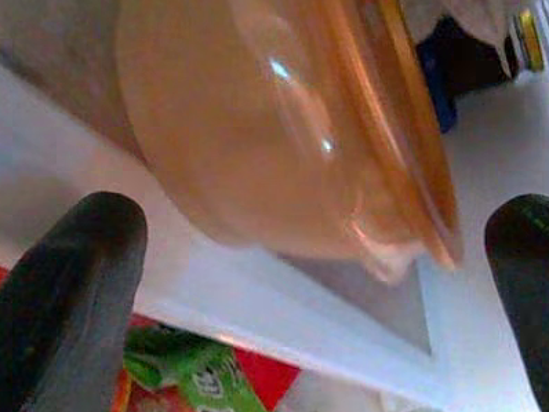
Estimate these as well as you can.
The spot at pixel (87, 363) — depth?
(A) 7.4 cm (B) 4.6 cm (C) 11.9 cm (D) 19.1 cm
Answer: A
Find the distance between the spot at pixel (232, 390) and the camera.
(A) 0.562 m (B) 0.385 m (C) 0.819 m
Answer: B
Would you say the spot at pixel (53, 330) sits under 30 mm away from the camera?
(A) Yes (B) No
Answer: B
